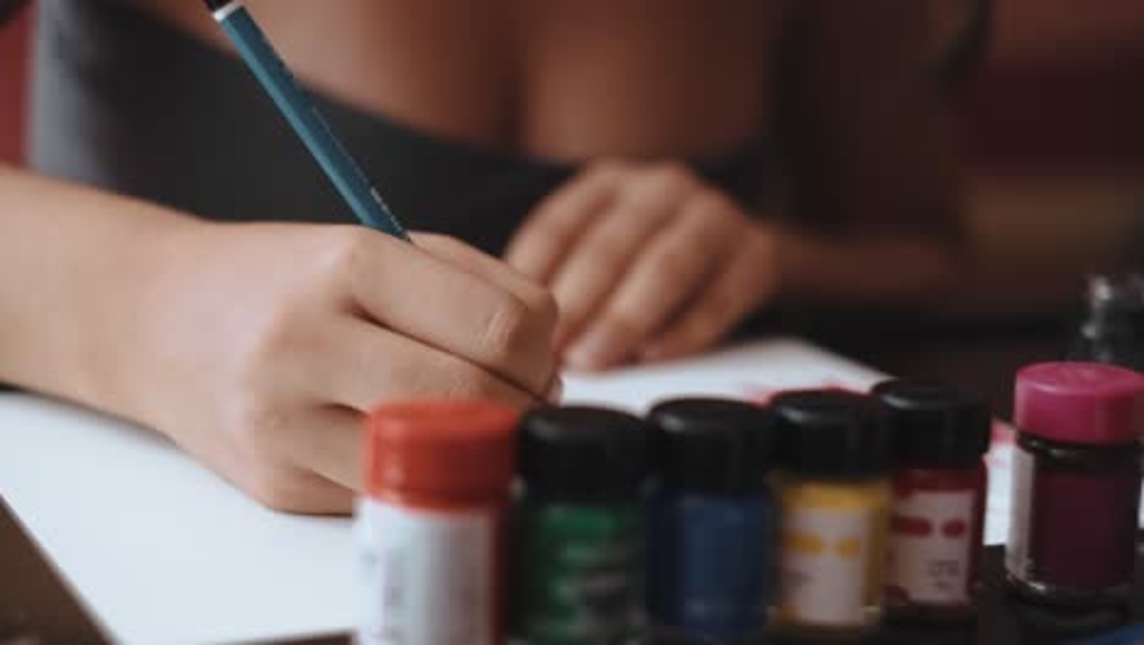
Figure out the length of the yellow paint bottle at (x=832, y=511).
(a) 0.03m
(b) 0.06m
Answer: (b)
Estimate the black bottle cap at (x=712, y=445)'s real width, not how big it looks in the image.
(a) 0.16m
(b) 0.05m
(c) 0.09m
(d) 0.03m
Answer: (d)
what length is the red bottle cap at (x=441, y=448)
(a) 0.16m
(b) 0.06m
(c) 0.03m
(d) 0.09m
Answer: (c)
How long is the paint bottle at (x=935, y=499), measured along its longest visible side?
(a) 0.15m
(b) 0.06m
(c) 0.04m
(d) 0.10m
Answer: (b)
